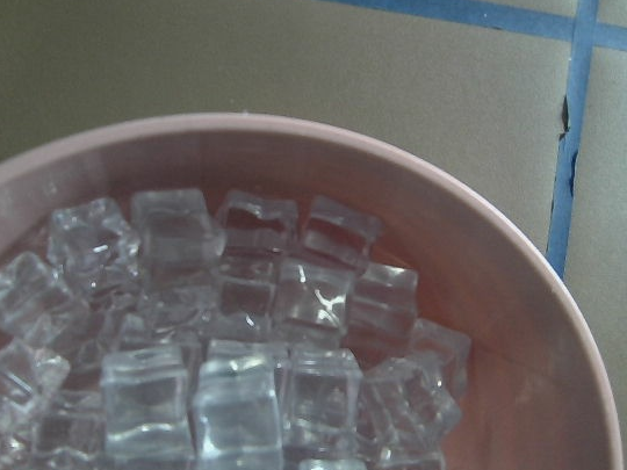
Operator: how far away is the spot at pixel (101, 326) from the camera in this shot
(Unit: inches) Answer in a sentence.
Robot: The spot at pixel (101, 326) lies at roughly 6.1 in from the camera.
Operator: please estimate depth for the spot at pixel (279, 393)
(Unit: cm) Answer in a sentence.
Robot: In this image, the depth of the spot at pixel (279, 393) is roughly 16.1 cm.
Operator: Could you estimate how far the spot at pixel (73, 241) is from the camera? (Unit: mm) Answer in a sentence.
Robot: Relative to the camera, the spot at pixel (73, 241) sits at a depth of 145 mm.
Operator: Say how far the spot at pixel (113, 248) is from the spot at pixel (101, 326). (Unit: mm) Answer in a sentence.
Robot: The spot at pixel (113, 248) and the spot at pixel (101, 326) are 24 mm apart.
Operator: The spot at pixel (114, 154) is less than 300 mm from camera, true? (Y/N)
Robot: Y
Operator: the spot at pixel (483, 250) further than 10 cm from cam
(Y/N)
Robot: Y
